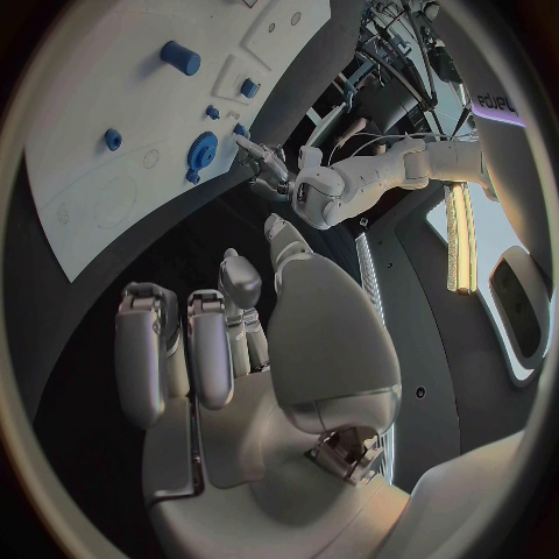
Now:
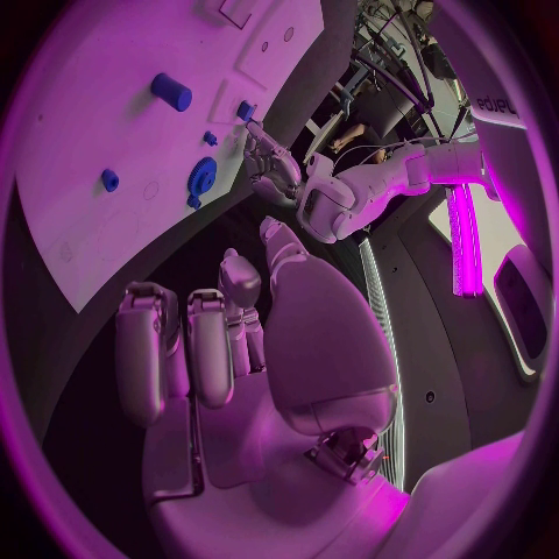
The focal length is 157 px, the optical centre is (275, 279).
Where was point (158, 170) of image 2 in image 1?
[160, 138]
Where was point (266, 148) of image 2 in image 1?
moved
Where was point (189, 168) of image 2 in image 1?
[190, 140]
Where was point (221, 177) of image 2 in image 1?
[221, 154]
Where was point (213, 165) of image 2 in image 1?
[214, 140]
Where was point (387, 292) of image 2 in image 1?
[381, 287]
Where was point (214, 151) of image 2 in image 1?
[216, 126]
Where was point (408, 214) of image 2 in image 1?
[406, 212]
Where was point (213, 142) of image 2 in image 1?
[216, 116]
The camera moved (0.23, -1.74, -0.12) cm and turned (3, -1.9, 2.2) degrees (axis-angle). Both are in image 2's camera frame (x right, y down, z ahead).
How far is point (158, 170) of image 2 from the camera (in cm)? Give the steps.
Same point in image 1: (160, 138)
Lens distortion: too large to triangulate
Depth ≈ 14.1 cm
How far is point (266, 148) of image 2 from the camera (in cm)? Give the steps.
Same point in image 1: it moved, so can't triangulate
Depth ≈ 23.6 cm
